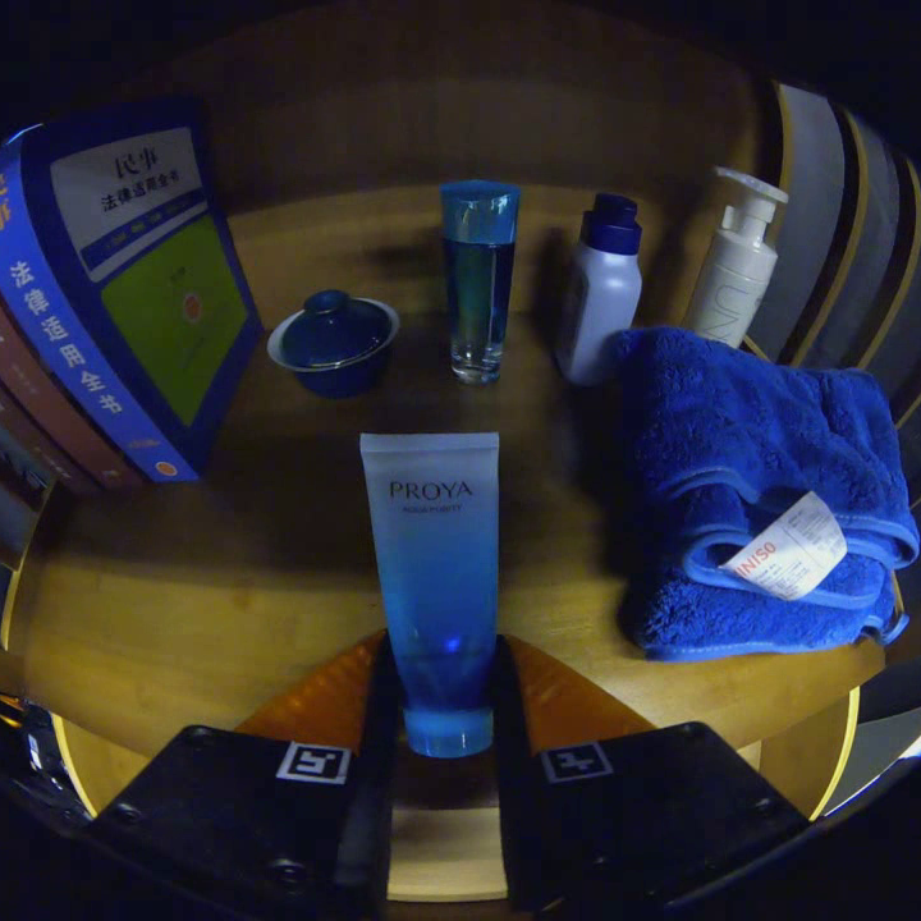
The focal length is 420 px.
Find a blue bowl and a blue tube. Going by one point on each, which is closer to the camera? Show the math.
Blue bowl: at (339, 381), depth ≈ 23.3 cm
Blue tube: at (430, 471), depth ≈ 9.8 cm
Compare the depths: 9.8 < 23.3
Answer: blue tube
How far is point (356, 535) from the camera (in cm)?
19.3
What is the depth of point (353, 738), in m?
0.073
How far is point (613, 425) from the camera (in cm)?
22.5
